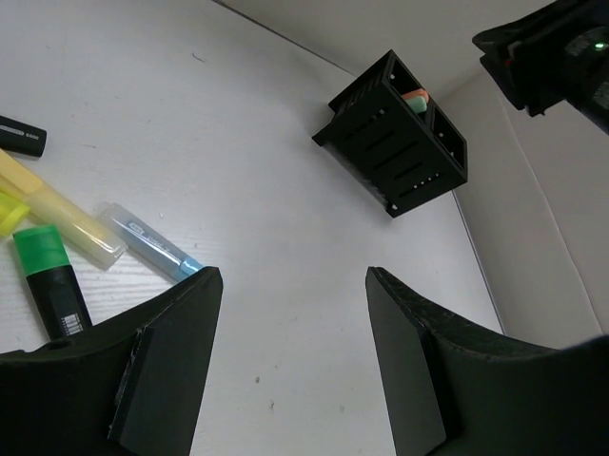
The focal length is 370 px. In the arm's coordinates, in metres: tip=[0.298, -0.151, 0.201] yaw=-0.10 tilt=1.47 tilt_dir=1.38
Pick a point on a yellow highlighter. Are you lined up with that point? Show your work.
Yellow highlighter: pixel (20, 182)
Where the gripper would land if lowered vertically: (135, 358)
Error right in the picture ≈ -0.107 m
Error up in the picture ≈ 0.100 m
Picture right, in the arm's axes = (cos(yaw), sin(yaw)) = (cos(-0.10), sin(-0.10)) = (0.995, -0.100)
Picture up, in the arm's axes = (-sin(yaw), cos(yaw)) = (0.100, 0.995)
Move = error right · picture right + error up · picture up = -0.107 · (0.995, -0.100) + 0.100 · (0.100, 0.995) = (-0.096, 0.110) m
Target = tip + move = (0.298, -0.151) + (-0.096, 0.110) = (0.202, -0.041) m
Distance to move = √((-0.096)² + 0.110²) = 0.146 m
Lined up (within 0.02 m)? 0.146 ≥ 0.02, so no
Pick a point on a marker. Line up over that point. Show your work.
Marker: pixel (45, 263)
Where the gripper would land if lowered vertically: (135, 358)
Error right in the picture ≈ -0.076 m
Error up in the picture ≈ 0.049 m
Picture right, in the arm's axes = (cos(yaw), sin(yaw)) = (cos(-0.10), sin(-0.10)) = (0.995, -0.100)
Picture up, in the arm's axes = (-sin(yaw), cos(yaw)) = (0.100, 0.995)
Move = error right · picture right + error up · picture up = -0.076 · (0.995, -0.100) + 0.049 · (0.100, 0.995) = (-0.071, 0.056) m
Target = tip + move = (0.298, -0.151) + (-0.071, 0.056) = (0.227, -0.095) m
Distance to move = √((-0.071)² + 0.056²) = 0.090 m
Lined up to begin with (within 0.02 m)? 0.090 ≥ 0.02, so no
